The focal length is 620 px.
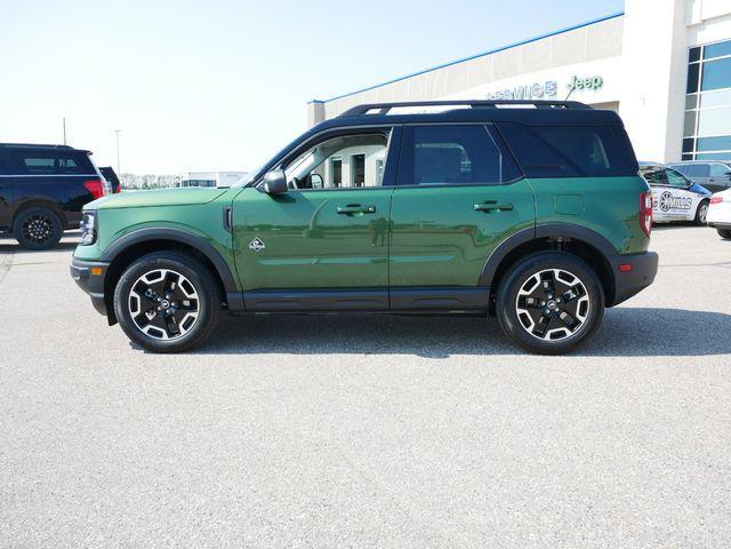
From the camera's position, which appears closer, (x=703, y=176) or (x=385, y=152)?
(x=385, y=152)

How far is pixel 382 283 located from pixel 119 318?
2.10m

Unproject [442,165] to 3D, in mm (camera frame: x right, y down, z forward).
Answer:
(607, -858, 4891)

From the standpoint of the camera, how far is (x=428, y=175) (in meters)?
4.88

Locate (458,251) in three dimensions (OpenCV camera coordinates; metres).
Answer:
(0.72, -0.18, 4.79)

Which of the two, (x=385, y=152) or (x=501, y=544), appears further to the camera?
(x=385, y=152)

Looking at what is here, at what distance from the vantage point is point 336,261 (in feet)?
15.8

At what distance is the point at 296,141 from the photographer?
4.96 meters

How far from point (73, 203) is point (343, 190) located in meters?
10.2

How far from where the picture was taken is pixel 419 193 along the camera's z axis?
15.7ft

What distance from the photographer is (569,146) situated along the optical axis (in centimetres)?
488

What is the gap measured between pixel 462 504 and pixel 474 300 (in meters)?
2.42

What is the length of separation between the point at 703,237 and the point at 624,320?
31.1 ft

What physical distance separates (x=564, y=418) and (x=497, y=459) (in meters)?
0.72

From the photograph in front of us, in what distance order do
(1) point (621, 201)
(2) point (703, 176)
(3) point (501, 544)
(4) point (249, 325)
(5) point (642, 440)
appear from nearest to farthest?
(3) point (501, 544)
(5) point (642, 440)
(1) point (621, 201)
(4) point (249, 325)
(2) point (703, 176)

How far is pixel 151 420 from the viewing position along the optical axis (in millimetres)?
3582

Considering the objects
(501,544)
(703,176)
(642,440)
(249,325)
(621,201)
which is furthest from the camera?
(703,176)

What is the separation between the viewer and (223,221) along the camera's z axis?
482 cm

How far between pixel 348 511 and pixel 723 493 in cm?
161

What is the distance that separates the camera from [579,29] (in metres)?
28.2

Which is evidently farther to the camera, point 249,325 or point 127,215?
point 249,325

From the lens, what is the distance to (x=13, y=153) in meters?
12.6

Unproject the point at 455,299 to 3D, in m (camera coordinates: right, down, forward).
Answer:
(0.70, 0.19, 4.86)
